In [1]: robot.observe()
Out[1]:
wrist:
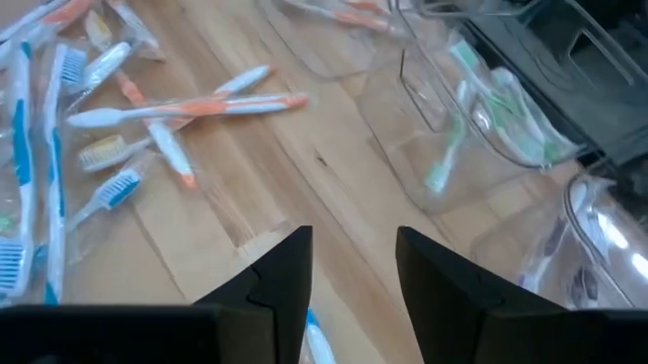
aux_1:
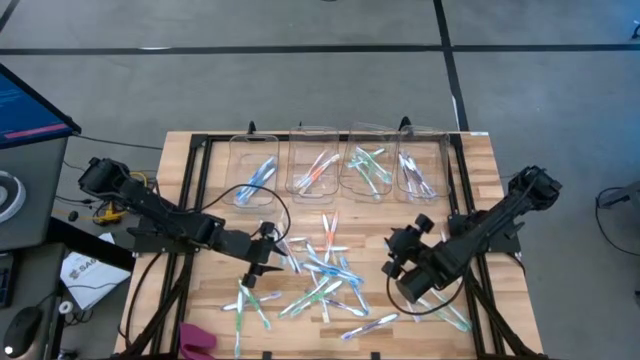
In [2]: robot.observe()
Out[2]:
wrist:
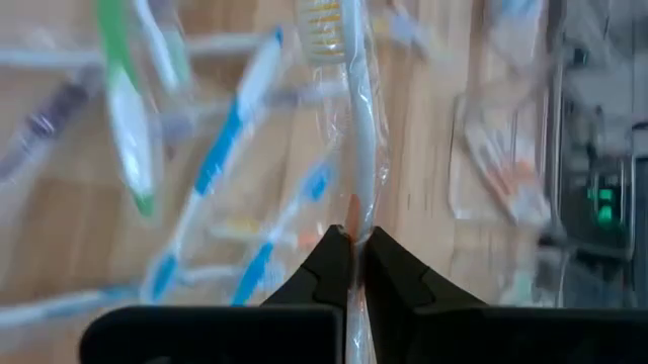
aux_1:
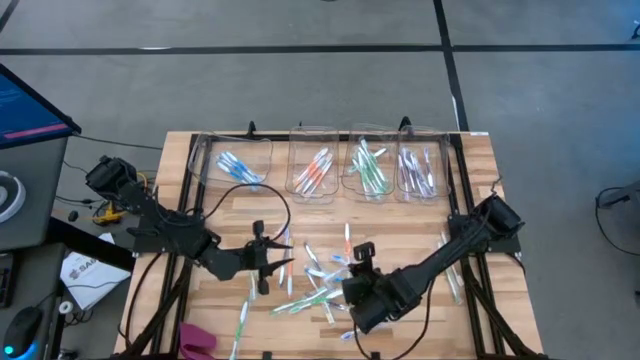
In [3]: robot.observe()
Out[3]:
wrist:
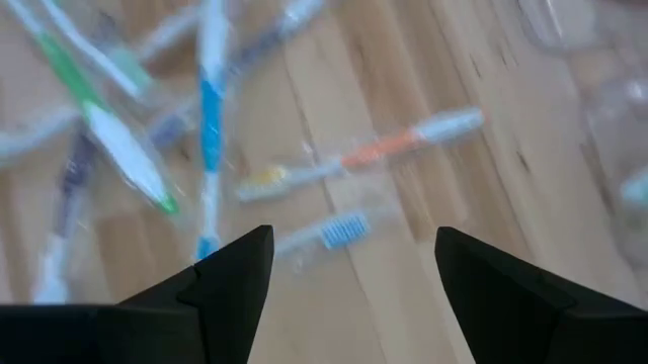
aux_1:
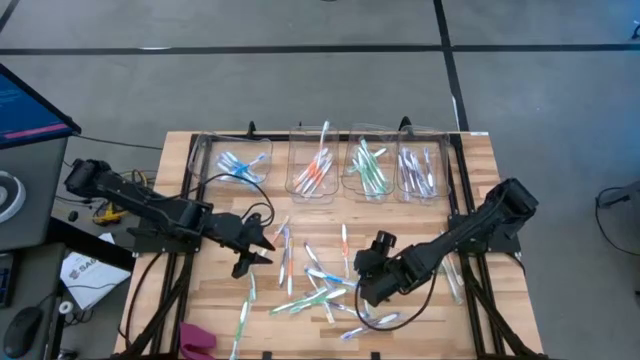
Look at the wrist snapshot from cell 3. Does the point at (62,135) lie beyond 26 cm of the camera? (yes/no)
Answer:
No.
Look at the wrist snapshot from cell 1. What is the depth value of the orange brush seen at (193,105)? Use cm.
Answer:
25.8
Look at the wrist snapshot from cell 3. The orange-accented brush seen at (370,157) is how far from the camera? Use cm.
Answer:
21.7
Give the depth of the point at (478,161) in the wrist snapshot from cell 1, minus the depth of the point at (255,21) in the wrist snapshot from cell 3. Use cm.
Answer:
12.2
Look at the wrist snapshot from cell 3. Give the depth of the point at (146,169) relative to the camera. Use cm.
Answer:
16.5
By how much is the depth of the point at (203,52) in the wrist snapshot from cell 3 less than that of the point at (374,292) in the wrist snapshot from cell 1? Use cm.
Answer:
6.1
